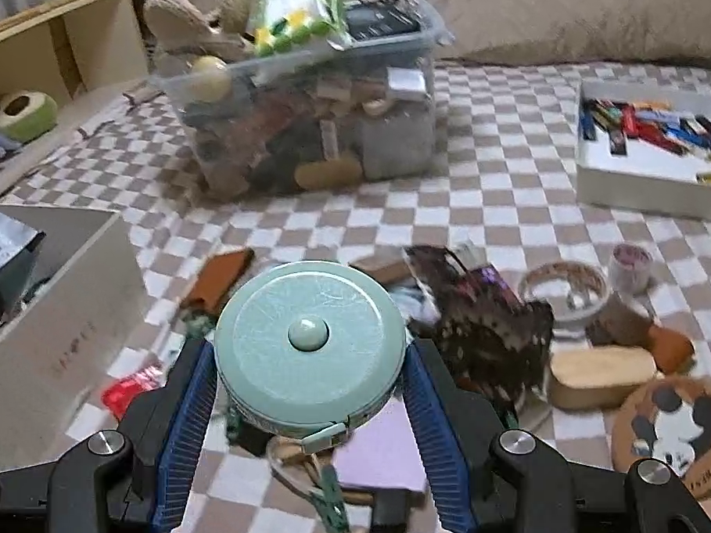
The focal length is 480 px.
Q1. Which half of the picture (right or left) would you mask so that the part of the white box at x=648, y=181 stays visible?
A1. left

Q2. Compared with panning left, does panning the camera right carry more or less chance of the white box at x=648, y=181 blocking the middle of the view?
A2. more

